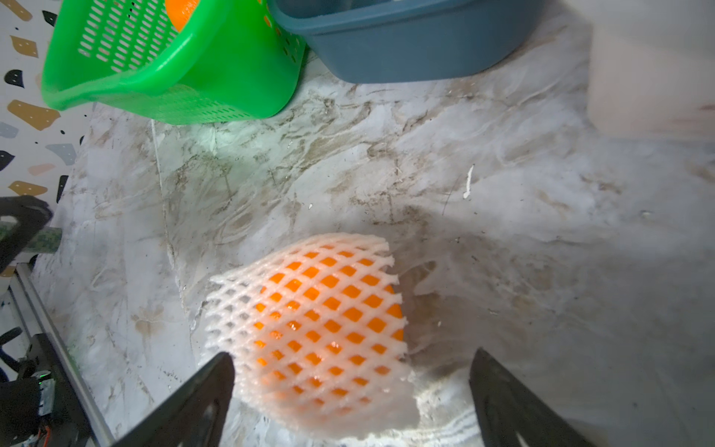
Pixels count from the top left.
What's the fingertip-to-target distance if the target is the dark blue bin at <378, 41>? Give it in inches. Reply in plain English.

Straight-line range from the fingertips to the dark blue bin at <378, 41>: 5.8 in.

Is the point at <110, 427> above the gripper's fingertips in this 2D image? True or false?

False.

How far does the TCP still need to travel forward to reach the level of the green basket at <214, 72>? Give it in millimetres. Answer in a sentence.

The axial distance from the jaws to the green basket at <214, 72> is 121 mm.

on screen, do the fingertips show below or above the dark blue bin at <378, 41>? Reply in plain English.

The fingertips appear below the dark blue bin at <378, 41> in the 2D image.

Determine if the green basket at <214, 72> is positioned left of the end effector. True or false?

True.

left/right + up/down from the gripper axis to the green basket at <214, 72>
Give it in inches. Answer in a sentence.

In the gripper's frame, pointing the fingers straight at the green basket at <214, 72> calls for a shift of 3.5 in left and 3.8 in up.

